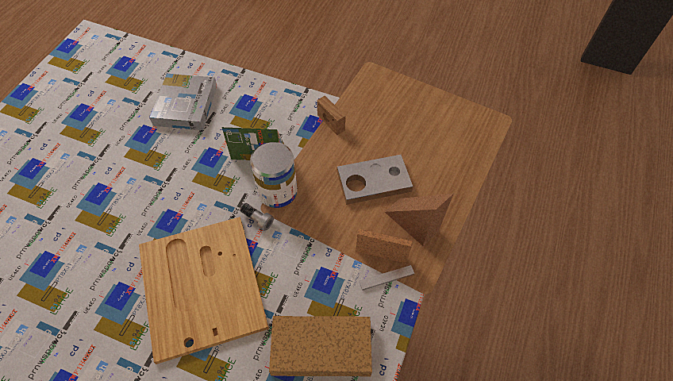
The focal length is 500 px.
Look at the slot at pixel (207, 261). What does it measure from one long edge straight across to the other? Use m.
0.020
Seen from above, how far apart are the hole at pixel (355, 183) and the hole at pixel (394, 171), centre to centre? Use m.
0.078
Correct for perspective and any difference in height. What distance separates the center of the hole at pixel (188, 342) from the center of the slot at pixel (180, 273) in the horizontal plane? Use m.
0.119
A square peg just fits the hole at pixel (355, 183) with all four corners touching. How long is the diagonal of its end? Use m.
0.038
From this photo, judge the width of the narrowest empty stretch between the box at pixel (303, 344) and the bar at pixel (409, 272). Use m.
0.054
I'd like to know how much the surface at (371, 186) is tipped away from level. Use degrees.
0
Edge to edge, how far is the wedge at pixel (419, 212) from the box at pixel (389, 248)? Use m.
0.037
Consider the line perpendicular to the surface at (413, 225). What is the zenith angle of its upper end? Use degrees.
90
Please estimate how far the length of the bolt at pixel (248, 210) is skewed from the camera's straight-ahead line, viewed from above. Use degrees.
56
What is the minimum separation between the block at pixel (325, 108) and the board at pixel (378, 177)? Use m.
0.087
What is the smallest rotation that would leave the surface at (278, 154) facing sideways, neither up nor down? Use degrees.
90
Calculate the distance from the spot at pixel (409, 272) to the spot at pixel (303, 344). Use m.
0.217
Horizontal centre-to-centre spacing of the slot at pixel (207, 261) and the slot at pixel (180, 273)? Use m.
0.048
